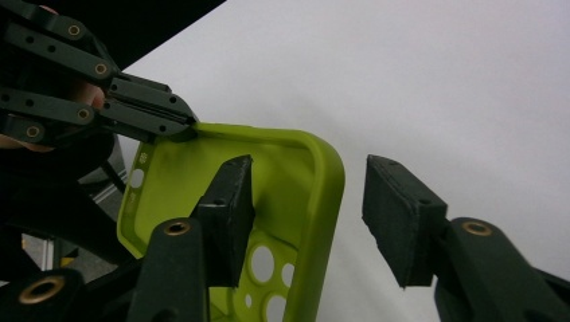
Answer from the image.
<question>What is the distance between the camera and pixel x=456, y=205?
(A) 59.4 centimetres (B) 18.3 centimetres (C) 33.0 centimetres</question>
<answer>B</answer>
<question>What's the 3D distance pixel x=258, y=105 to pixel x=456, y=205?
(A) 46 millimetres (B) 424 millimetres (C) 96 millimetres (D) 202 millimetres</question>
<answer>D</answer>
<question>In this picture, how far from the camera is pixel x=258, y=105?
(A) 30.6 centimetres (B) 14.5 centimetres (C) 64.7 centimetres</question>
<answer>A</answer>
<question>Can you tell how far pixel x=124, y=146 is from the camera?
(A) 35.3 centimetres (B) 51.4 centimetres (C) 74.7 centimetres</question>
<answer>A</answer>
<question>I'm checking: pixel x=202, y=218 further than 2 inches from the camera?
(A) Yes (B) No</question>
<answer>A</answer>
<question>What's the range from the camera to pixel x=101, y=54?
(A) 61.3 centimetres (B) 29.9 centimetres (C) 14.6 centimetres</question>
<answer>C</answer>
